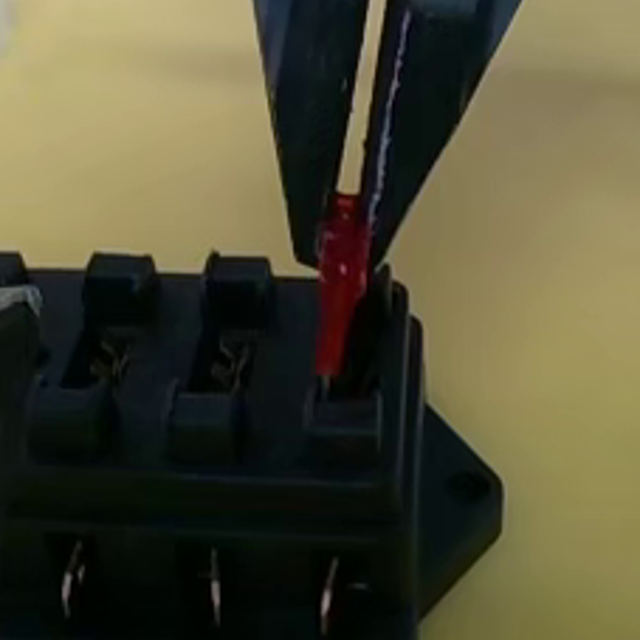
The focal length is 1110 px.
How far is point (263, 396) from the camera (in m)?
0.126
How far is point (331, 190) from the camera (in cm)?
11.9
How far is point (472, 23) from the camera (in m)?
0.114
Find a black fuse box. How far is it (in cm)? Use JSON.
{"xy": [232, 522], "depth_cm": 11.9}
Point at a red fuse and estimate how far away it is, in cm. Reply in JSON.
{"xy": [345, 241], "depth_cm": 11.9}
